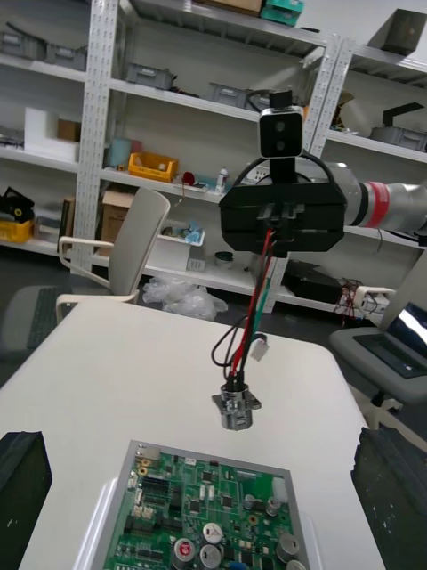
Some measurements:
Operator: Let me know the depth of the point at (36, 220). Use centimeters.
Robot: 269.5 centimeters
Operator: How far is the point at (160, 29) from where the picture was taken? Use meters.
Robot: 2.488 meters
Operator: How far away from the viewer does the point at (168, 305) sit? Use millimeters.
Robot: 2573 millimeters
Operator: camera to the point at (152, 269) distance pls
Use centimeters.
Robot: 272.9 centimeters
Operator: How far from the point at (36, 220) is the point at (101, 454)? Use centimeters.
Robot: 256.9 centimeters
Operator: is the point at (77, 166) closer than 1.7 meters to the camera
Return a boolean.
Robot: False
